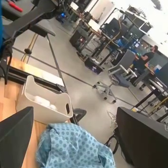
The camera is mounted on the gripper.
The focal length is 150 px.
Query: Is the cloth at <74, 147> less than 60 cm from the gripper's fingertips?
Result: Yes
